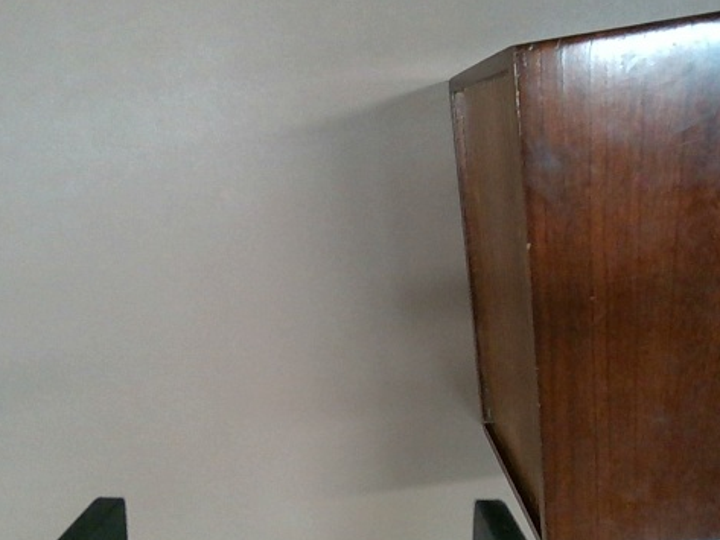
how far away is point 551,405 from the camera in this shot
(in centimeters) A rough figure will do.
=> Around 38 cm.
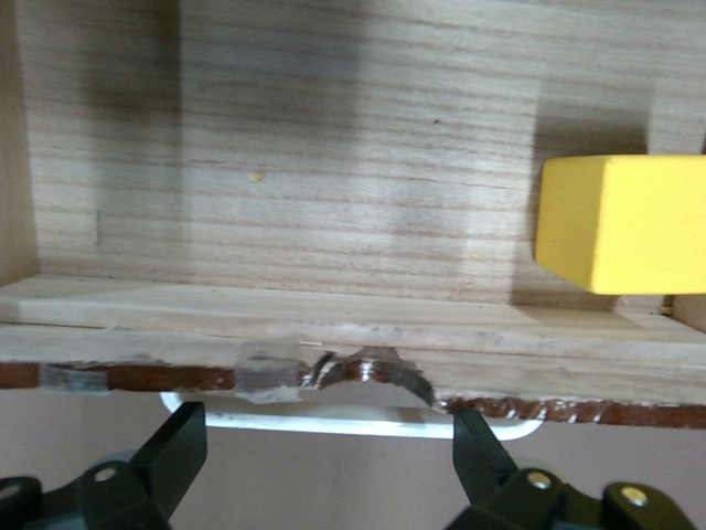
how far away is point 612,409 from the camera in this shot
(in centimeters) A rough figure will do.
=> Around 14 cm.
